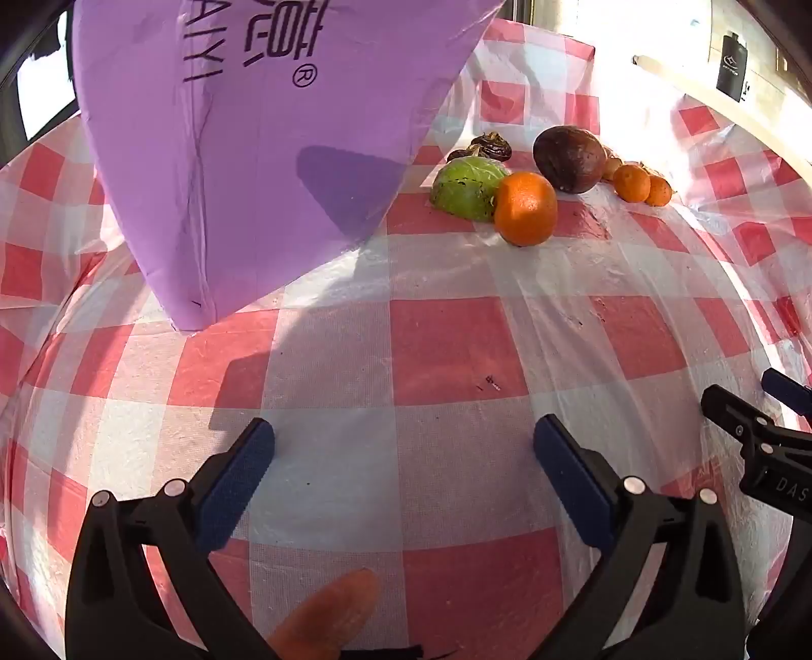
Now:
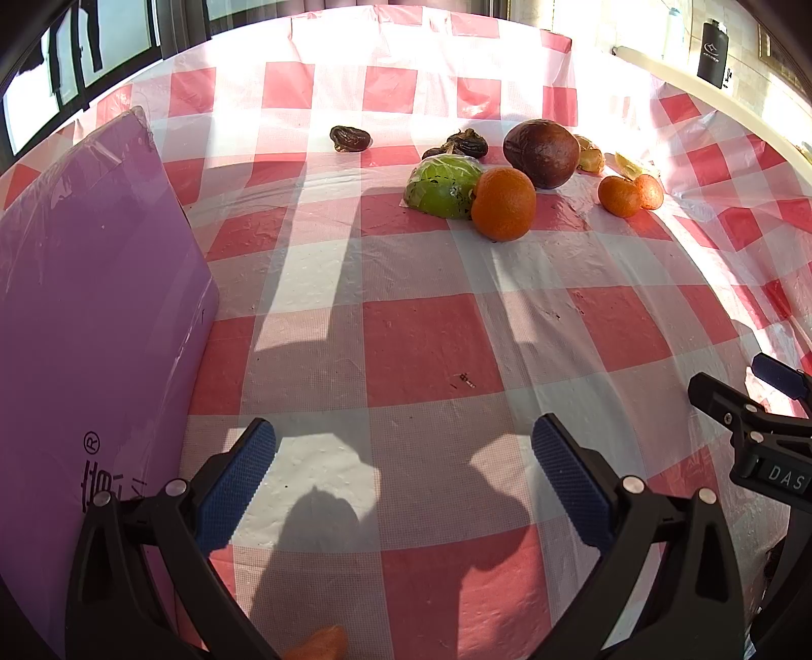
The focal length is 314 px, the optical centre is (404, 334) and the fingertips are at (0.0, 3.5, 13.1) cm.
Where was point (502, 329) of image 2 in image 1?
[527, 333]
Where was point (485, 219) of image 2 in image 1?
[508, 223]
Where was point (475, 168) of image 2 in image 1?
[501, 172]
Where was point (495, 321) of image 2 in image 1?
[520, 324]
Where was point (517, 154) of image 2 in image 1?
[545, 158]
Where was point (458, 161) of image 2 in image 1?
[484, 164]
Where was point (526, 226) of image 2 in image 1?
[548, 232]
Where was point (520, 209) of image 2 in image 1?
[541, 214]
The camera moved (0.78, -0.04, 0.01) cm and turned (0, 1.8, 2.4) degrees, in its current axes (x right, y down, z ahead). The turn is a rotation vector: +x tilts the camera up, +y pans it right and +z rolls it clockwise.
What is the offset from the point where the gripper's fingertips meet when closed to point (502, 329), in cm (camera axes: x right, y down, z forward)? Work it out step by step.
Match in image 1: (527, 333)
Lens distortion: too large to triangulate
Estimated depth ≈ 14.4 cm
Right of the camera = (x - centre x) * depth / focal length = (502 - 404) * 14.4 / 314 = 4.5 cm
Down from the camera = (y - centre y) * depth / focal length = (329 - 334) * 14.4 / 314 = -0.2 cm
Offset = (right, down, depth) - fingertips = (4.5, -0.2, 14.4) - (0.0, 3.5, 13.1) = (4.5, -3.7, 1.3) cm
Between the fingers? no
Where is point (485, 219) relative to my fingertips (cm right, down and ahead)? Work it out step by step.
Match in image 1: (508, 223)
Lens distortion: too large to triangulate
Estimated depth ≈ 16.8 cm
Right of the camera ≈ 4.6 cm
Down from the camera ≈ -6.6 cm
Offset = (right, down, depth) - fingertips = (4.6, -6.6, 16.8) - (0.0, 3.5, 13.1) = (4.6, -10.1, 3.7) cm
Between the fingers? no
